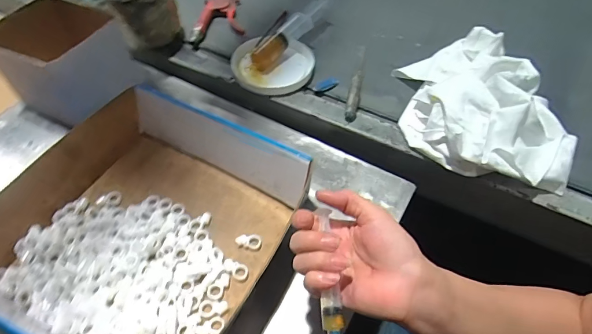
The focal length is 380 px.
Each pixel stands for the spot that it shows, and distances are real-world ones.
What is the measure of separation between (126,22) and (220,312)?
467 millimetres

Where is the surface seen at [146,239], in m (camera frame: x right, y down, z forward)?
(-0.173, 0.083, 0.434)

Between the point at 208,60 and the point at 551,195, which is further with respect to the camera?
the point at 208,60

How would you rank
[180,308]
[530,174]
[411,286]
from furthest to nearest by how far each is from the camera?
[530,174] > [180,308] > [411,286]

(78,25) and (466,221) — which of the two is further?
(78,25)

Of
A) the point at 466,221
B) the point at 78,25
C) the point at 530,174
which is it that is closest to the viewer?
the point at 530,174

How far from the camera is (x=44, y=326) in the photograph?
0.367m

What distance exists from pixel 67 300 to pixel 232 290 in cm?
17.2

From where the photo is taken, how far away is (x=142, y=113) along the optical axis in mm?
544

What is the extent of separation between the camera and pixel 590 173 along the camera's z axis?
528 mm

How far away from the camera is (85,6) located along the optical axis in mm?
577

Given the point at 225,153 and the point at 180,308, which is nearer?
the point at 180,308

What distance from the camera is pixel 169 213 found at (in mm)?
474

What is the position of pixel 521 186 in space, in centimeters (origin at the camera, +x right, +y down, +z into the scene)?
(29.2, 2.6, 49.4)

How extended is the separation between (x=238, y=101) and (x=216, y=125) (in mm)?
149

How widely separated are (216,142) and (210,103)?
0.153m

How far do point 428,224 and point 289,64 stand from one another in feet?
1.110

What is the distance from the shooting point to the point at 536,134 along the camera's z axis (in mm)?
503

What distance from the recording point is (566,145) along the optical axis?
0.497 meters

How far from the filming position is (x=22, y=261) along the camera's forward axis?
426mm

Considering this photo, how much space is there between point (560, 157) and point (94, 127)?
1.965 ft

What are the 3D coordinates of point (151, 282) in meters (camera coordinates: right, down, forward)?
(-0.159, 0.128, 0.413)

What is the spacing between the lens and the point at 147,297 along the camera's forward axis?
1.317ft
